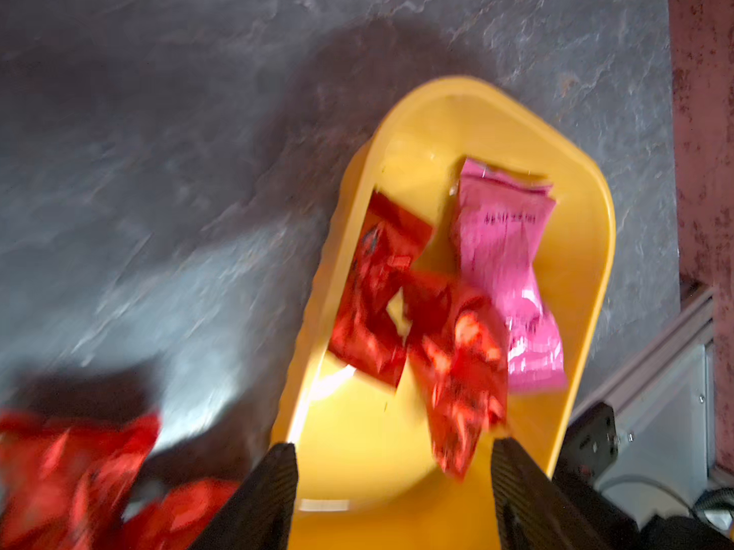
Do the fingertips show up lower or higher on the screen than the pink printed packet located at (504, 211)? The fingertips are lower in the picture.
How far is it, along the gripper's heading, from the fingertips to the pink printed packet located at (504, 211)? About 12.0 cm, forward only.
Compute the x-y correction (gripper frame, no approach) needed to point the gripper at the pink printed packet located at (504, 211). It's 6.2 cm to the right and 2.7 cm up.
